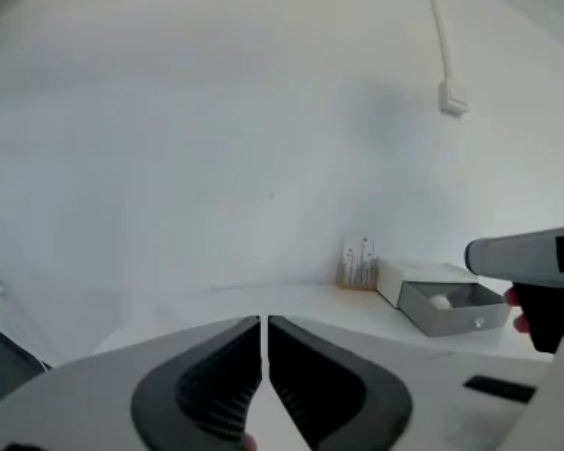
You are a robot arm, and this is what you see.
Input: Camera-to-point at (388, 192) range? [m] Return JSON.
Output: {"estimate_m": 0.574}
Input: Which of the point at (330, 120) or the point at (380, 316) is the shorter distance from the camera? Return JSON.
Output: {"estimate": "point at (380, 316)"}
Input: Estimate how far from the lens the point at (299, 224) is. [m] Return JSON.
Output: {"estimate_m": 0.574}
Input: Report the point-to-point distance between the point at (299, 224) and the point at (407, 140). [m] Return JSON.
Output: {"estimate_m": 0.385}
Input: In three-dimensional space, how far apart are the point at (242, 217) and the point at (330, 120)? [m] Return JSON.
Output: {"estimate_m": 0.349}
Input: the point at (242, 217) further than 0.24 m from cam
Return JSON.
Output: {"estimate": true}
